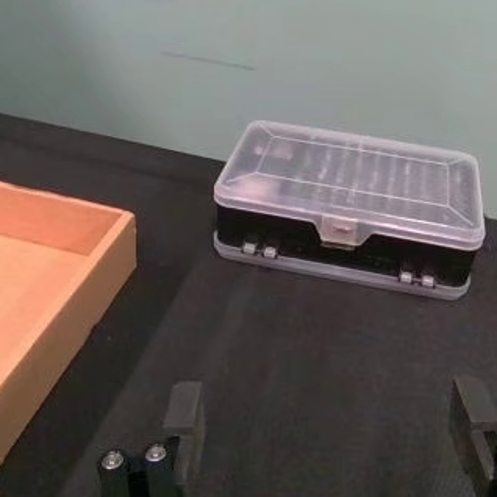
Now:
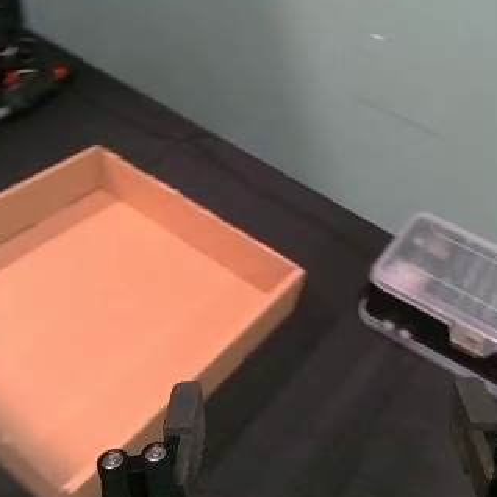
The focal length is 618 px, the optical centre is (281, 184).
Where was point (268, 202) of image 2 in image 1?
[81, 165]
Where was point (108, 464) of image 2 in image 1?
on the gripper
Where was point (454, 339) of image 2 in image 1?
[324, 238]
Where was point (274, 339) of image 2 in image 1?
[121, 305]
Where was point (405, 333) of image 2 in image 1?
[270, 251]
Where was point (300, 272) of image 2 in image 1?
[128, 217]
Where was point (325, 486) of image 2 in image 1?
[222, 447]
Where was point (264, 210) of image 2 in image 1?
[79, 174]
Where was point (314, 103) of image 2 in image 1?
[123, 73]
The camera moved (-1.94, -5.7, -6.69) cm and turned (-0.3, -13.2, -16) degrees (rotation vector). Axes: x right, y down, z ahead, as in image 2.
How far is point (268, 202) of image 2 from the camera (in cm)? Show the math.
Same point in image 1: (81, 165)
Lens distortion: small
With the camera's turn undone = (81, 165) rotated by (0.3, 13.2, 16) degrees = (241, 130)
Parallax in y = 130 − 202 = -72 px
Pixels from centre = 130 − 184 = -54 px
Depth = (focal length × move down − pixels from centre × move ahead) / parallax = (618 × (-5.7) − (-54) × (-6.69)) / (-72) = (-3522.6 − 361.26) / (-72) = -3883.86 / (-72) = 53.9 cm
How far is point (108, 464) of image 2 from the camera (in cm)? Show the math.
Same point in image 1: it moves with the camera, so can't triangulate
Depth ≈ 13.2 cm
